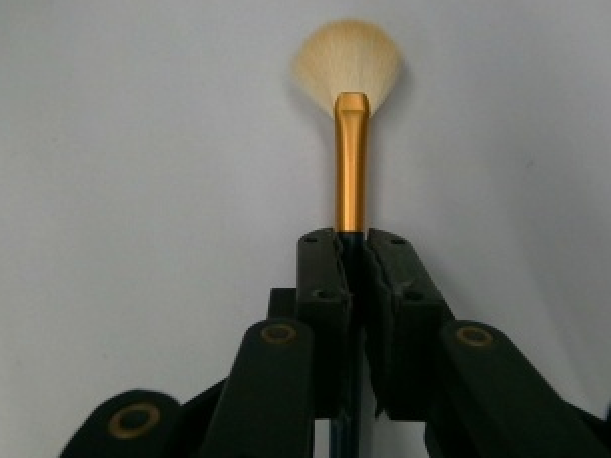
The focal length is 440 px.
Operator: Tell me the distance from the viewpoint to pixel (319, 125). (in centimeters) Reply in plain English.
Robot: The z-distance from the camera to pixel (319, 125) is 11.9 cm.
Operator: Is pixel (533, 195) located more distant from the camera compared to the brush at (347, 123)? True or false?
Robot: true
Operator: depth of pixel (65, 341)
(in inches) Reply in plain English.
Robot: The camera sees pixel (65, 341) at a depth of 4.5 in.
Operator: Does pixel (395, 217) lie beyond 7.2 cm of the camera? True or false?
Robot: true
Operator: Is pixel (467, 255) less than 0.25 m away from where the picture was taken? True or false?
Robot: true
